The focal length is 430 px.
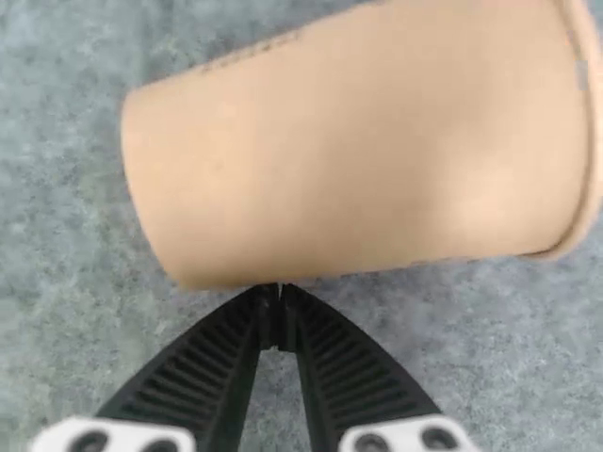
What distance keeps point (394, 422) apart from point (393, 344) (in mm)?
68

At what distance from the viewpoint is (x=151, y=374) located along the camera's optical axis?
8.9 cm

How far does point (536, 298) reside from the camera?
144 millimetres

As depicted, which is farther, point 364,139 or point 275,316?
point 275,316

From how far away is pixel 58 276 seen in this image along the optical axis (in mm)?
136

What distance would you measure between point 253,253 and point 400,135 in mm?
39

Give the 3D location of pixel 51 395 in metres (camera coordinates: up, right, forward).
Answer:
(-0.056, -0.079, 0.137)

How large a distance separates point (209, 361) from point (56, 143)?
0.09m

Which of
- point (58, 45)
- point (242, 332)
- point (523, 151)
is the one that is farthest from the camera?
point (58, 45)

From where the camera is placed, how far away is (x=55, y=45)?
0.13 m

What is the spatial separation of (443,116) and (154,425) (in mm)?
74

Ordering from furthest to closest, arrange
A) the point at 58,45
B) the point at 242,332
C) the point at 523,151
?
the point at 58,45
the point at 242,332
the point at 523,151

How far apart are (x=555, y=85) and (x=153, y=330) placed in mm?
125

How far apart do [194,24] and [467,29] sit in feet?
0.29

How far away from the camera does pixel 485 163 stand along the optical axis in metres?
0.08

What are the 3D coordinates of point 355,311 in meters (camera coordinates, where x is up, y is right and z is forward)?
(-0.030, 0.019, 0.141)

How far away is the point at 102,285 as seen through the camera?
0.448 ft

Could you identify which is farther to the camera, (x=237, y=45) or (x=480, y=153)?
(x=237, y=45)

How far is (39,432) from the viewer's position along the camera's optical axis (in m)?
0.14

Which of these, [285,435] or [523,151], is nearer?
[523,151]

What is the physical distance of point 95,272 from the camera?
0.14 metres

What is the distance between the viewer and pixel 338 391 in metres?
0.09

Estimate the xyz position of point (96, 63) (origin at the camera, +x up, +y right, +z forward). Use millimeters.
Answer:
(49, -62, 133)
